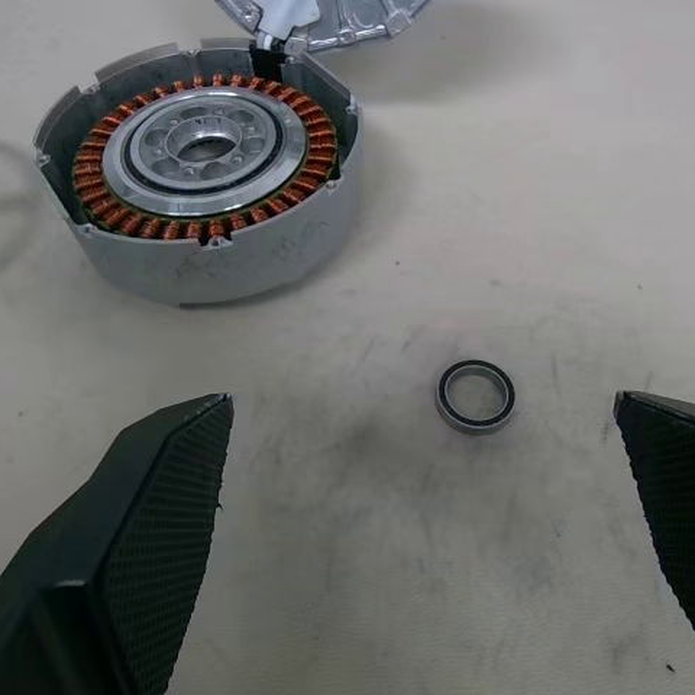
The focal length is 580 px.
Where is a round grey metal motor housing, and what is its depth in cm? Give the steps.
Location: (280, 249)
Endpoints: (52, 193), (360, 149)
Apparent size = √((360 − 52)² + (193 − 149)²) = 311 px
Real size ≈ 8.5 cm
Distance = focal length × real size ÷ apparent size = 580 × 8.5 ÷ 311 = 15.9 cm
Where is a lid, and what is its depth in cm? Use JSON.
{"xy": [309, 25], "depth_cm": 18.1}
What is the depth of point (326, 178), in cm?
15.2
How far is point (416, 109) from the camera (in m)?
0.188
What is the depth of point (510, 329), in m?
0.149
